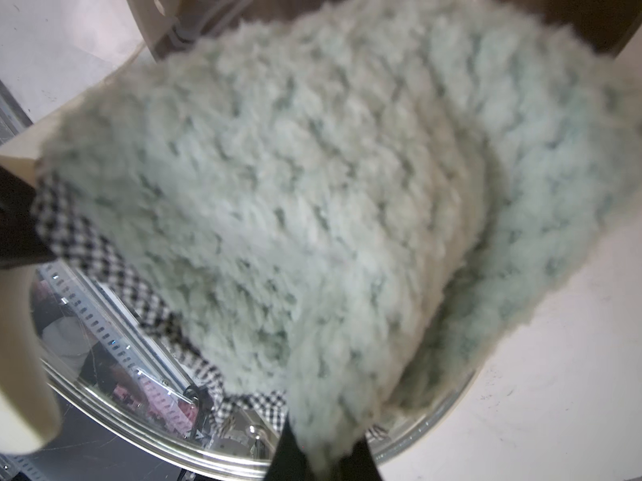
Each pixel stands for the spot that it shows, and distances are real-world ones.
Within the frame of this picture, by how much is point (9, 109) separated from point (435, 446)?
63.5 cm

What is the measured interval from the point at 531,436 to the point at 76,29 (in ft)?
2.14

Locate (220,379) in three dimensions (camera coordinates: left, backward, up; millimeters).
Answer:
(36, -97, -47)

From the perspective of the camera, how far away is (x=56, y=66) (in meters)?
0.28

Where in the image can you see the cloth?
(308, 187)

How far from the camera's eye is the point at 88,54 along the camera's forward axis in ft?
0.87

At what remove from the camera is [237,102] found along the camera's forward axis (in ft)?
0.17

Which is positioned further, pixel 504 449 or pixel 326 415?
pixel 504 449

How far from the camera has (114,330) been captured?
0.37m

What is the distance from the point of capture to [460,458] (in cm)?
35.4

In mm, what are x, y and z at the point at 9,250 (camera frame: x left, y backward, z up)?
(85, -72, -3)

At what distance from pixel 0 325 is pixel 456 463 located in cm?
46.5

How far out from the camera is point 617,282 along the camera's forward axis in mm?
263

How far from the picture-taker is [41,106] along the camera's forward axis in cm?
29.1

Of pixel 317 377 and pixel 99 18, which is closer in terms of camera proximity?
pixel 317 377

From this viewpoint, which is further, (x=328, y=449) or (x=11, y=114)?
(x=11, y=114)

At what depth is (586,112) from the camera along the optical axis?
5.2cm

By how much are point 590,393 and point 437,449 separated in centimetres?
18.4
